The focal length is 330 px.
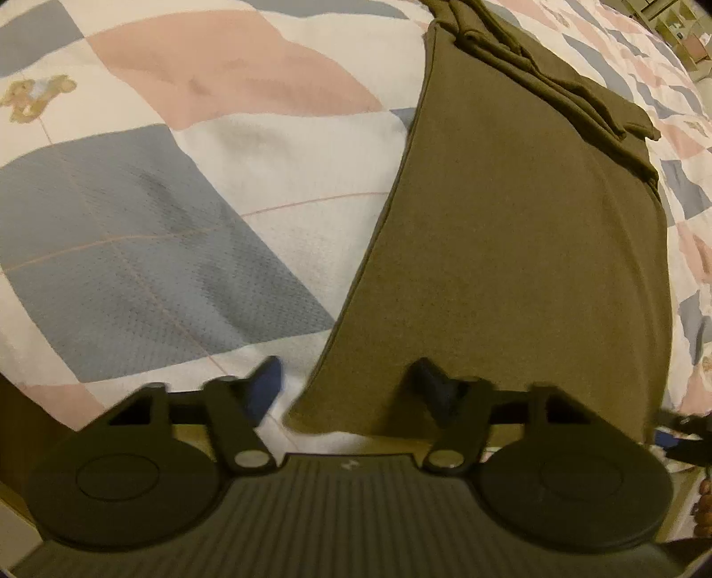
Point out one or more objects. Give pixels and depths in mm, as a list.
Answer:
- olive garment [525, 248]: 189 mm
- checked bed [213, 208]: 145 mm

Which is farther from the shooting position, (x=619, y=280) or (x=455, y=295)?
(x=619, y=280)

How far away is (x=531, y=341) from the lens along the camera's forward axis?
0.584 ft

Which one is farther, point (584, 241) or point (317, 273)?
point (584, 241)

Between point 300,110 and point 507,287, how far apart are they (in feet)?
0.521

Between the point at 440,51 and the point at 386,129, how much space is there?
0.100m

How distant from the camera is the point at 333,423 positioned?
0.142m

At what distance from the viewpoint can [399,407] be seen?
14.9 centimetres

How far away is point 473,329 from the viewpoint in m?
0.168

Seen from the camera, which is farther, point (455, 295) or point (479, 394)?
point (455, 295)

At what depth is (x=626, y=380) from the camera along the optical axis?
0.650ft

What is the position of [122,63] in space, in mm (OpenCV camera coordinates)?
(-147, -144, 141)

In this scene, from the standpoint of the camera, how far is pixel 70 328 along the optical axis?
0.111 metres

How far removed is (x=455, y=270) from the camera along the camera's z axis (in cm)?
17.0

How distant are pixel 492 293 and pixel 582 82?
33.2 cm

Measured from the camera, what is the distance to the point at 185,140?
0.146 metres

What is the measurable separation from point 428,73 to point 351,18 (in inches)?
3.49

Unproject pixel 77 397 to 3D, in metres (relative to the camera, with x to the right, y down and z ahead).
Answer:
(-0.131, 0.055, 0.113)
